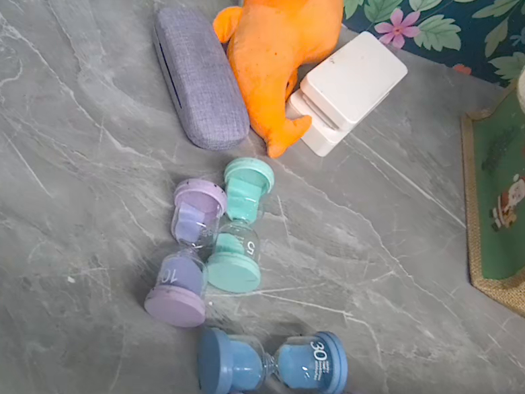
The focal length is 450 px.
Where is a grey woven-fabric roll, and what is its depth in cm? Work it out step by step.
Pixel: (202, 85)
Endpoints: (171, 7), (227, 149)
Apparent span = √((227 − 171)² + (149 − 7)²) = 153 px
Physical span ≈ 15.0 cm
Distance from the camera = focal length × physical span ÷ apparent span = 450 × 15.0 ÷ 153 = 44.1 cm
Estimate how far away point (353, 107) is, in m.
0.436
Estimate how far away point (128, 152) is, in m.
0.392
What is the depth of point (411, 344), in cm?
39.6
